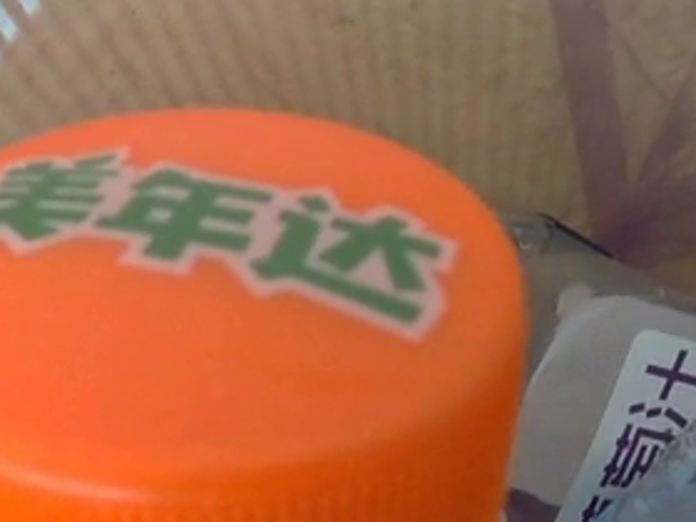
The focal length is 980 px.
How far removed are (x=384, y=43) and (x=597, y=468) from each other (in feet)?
0.310

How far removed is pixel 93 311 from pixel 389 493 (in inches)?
0.77

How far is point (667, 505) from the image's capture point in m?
0.171

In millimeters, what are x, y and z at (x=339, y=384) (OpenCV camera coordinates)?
(-1, 7, 53)

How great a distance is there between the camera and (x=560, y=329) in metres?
0.198

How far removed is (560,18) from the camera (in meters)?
0.209

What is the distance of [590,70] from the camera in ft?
0.731

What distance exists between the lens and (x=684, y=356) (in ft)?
0.634

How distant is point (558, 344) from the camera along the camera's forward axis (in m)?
0.197

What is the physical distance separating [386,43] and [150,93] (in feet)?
0.174

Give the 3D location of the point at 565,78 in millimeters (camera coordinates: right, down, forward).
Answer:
(46, -39, 225)

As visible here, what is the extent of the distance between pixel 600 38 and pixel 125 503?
187mm

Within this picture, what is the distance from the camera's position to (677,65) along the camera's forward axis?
0.220 metres

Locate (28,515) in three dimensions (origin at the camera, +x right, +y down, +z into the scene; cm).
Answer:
(-1.6, 1.3, 4.7)

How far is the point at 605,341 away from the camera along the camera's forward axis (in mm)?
195

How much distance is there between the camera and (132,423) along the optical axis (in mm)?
49
